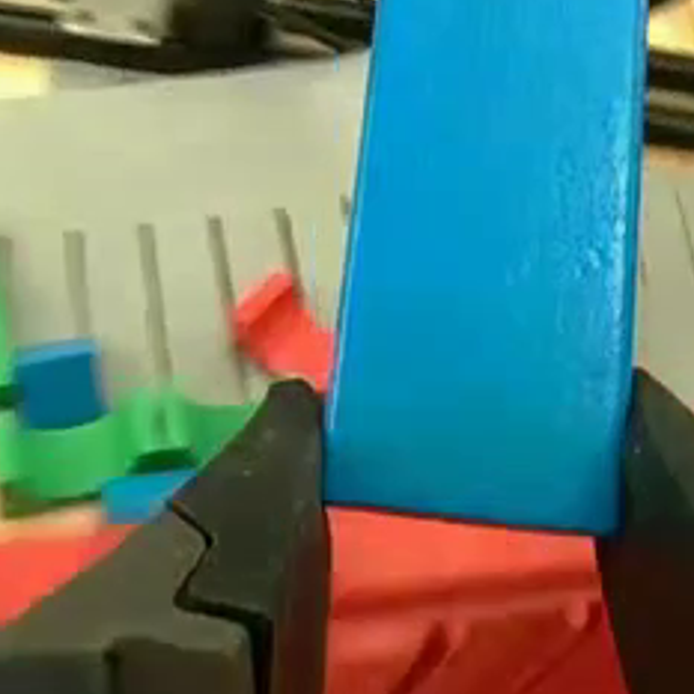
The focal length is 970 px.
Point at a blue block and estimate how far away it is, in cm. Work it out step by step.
Location: (489, 233)
Endpoints: (351, 222), (635, 254)
Apparent size = √((635 - 351)² + (254 - 222)²) = 286 px
Actual size ≈ 3.0 cm
Depth = focal length × actual size / apparent size = 970 × 3.0 / 286 = 10.2 cm
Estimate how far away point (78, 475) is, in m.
0.370
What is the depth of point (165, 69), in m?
0.531
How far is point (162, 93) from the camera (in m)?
0.504
